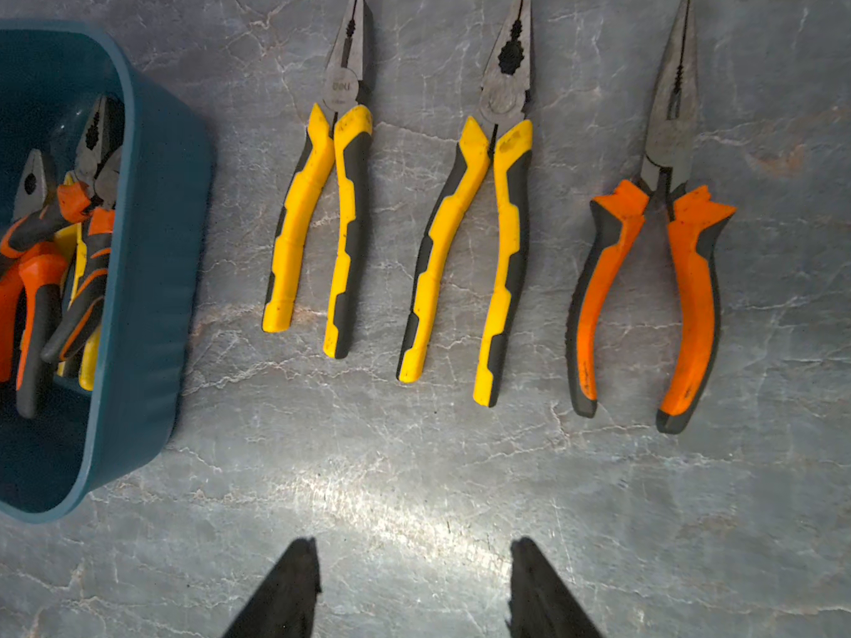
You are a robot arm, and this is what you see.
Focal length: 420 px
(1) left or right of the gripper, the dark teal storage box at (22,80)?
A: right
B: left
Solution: B
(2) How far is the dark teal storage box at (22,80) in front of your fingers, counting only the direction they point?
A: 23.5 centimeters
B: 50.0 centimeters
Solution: A
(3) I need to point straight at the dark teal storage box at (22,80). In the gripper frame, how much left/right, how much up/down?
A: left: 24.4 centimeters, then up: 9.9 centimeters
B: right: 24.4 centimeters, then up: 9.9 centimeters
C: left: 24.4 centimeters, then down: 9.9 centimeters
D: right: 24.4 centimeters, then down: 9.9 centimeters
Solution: A
